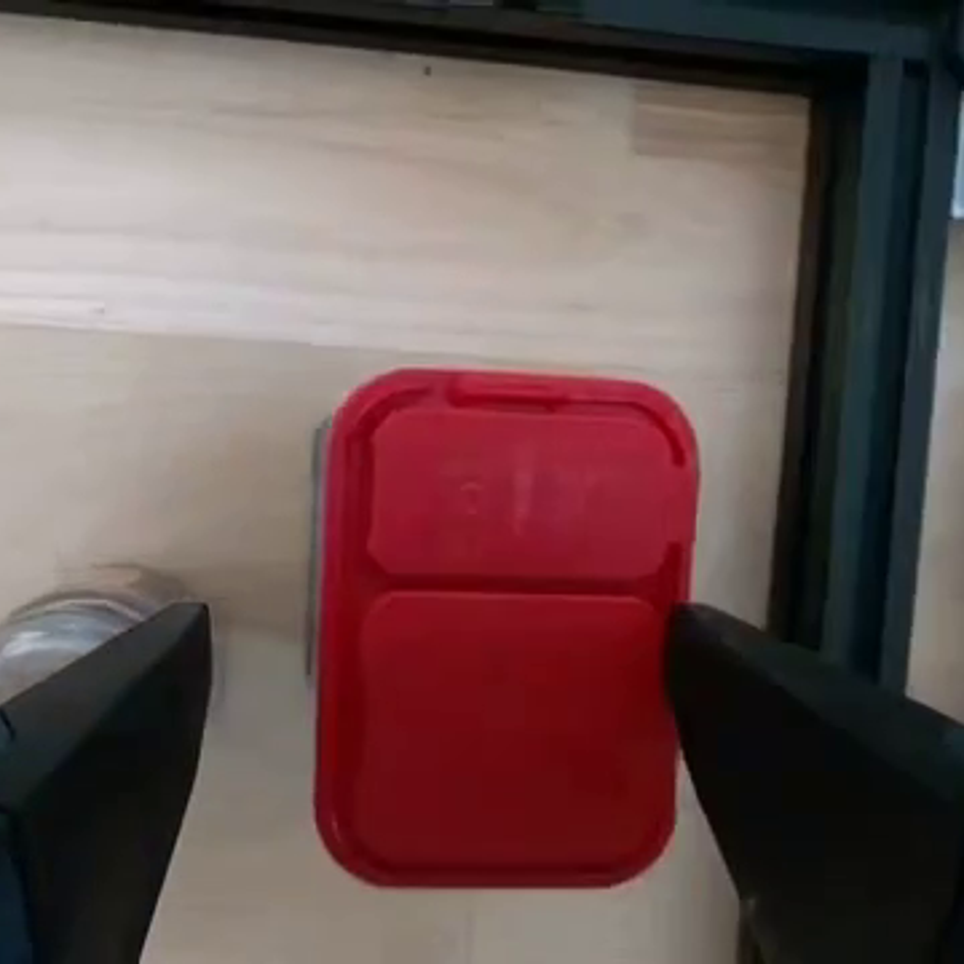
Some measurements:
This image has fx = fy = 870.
What horizontal-and-vertical displacement aligns the gripper with the lid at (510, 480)? Roughly is fine.
Right: 8 millimetres, up: 19 millimetres
